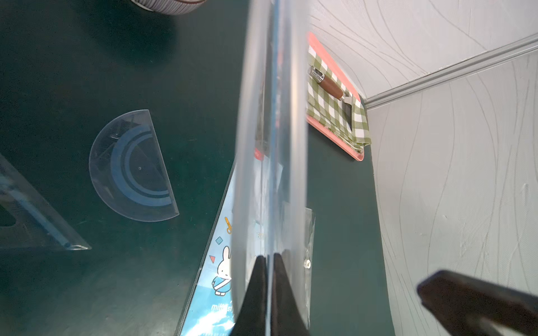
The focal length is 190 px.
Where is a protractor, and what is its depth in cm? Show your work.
Pixel: (133, 165)
Opposite edges: (112, 120), (143, 221)
Size in the image = √((143 - 112)² + (221 - 120)²) = 106 px
True size ≈ 9.1 cm
Depth = focal length × true size / size in the image = 190 × 9.1 / 106 = 16.3 cm
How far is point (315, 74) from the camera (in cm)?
41.3
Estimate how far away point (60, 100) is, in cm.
15.0
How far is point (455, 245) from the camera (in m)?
0.508
